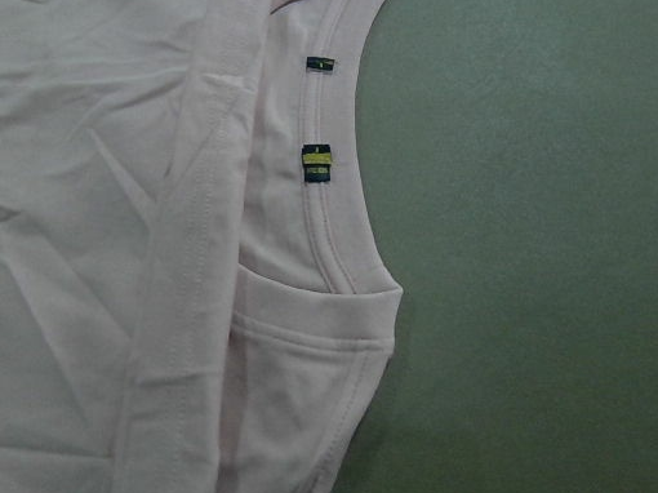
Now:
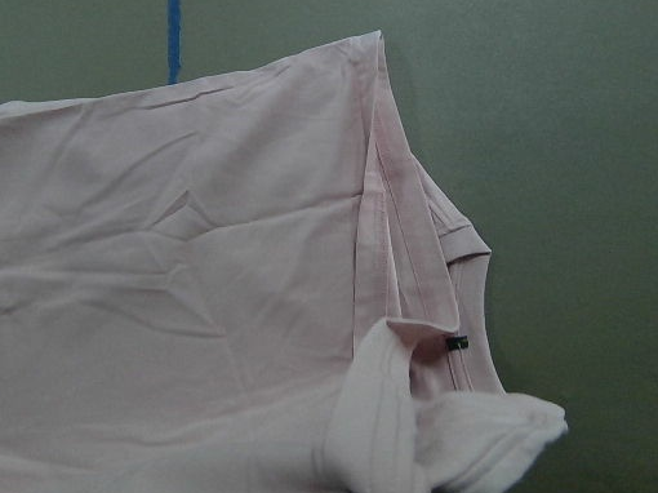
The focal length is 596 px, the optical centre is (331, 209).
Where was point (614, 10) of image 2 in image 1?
out of view
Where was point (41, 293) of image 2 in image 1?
out of view
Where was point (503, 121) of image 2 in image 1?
[522, 287]
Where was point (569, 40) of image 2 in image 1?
[643, 166]
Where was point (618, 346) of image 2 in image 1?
out of view
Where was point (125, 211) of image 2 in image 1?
out of view
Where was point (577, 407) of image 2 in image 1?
out of view
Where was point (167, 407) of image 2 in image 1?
out of view
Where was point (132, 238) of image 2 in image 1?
out of view
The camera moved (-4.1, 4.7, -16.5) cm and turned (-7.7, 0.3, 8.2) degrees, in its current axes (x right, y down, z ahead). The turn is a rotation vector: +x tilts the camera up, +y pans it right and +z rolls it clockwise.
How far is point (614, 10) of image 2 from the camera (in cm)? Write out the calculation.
In image 1: out of view, so can't triangulate
Estimated depth ~ 40.7 cm
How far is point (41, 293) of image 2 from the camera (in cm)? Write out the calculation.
In image 1: out of view, so can't triangulate
Estimated depth ~ 38.6 cm
